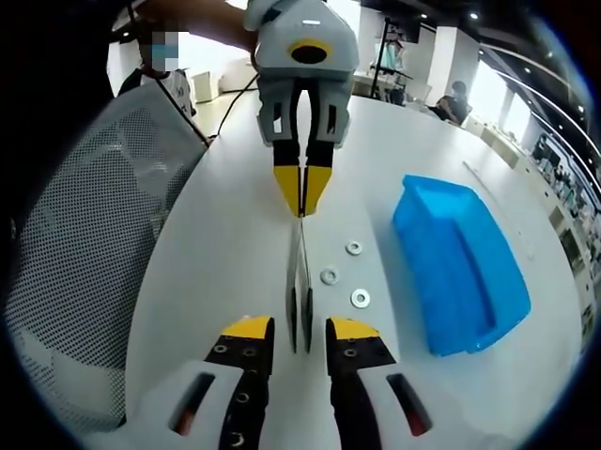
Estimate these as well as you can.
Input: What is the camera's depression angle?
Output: 49 degrees
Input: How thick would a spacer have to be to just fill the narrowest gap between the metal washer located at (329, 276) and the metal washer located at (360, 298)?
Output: 0.6 in
